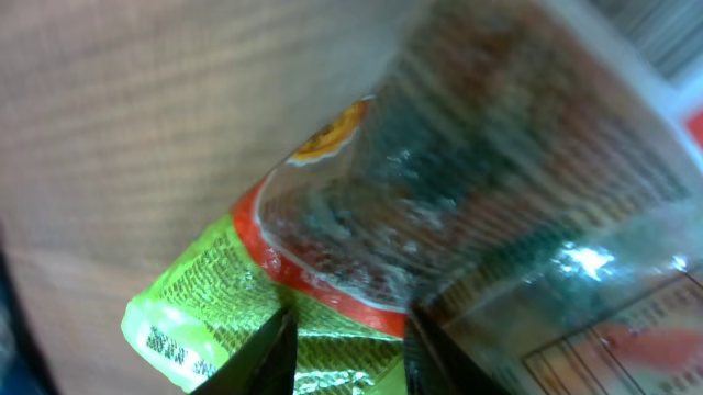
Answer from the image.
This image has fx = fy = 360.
viewer distance to the surface at (84,35): 10.2 centimetres
farther target (the surface at (159,46), the surface at (64,155)): the surface at (64,155)
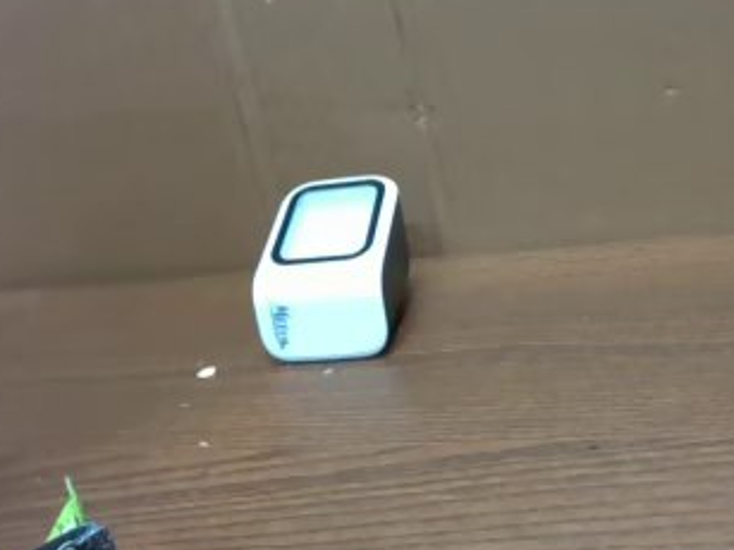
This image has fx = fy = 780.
viewer distance to the surface at (395,491): 39.3 centimetres
farther target (the surface at (104,481), the surface at (448,228)): the surface at (448,228)
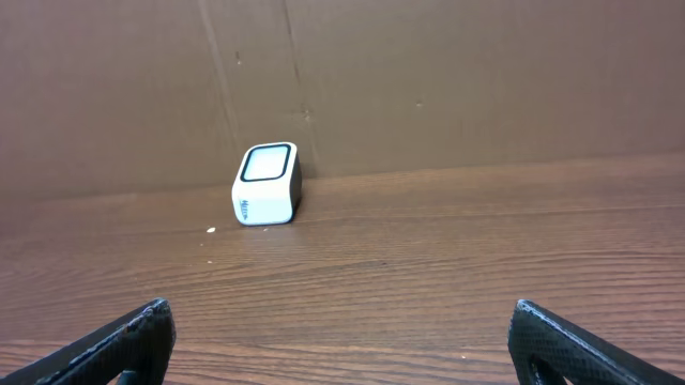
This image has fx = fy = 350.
viewer distance to the surface at (223,298): 38.5 centimetres
farther target (the surface at (43,208), the surface at (447,67)): the surface at (43,208)
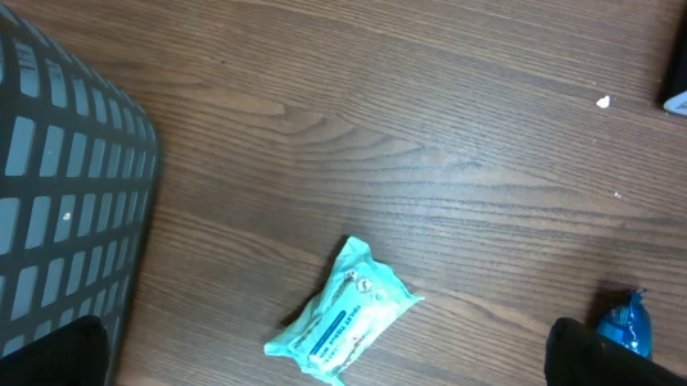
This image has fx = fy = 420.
viewer distance to the surface at (611,289): 39.5 centimetres
farther target (the surface at (86,3), the surface at (25,127)): the surface at (86,3)
